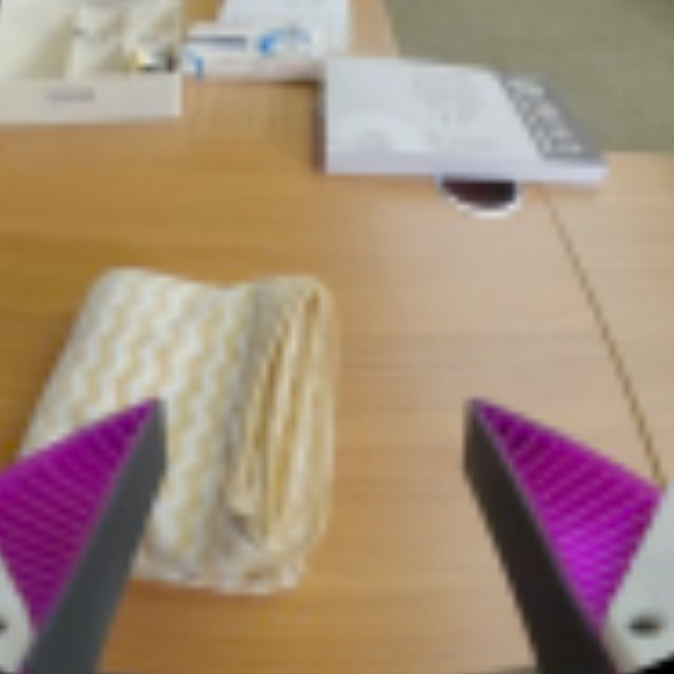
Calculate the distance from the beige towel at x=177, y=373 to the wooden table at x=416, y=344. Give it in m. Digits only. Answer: 0.183
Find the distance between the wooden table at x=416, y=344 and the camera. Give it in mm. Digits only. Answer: 455
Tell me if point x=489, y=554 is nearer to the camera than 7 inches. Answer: No
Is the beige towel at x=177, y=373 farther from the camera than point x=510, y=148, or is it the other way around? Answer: point x=510, y=148
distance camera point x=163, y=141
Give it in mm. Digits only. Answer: 585
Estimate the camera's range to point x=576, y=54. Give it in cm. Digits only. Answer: 260.6
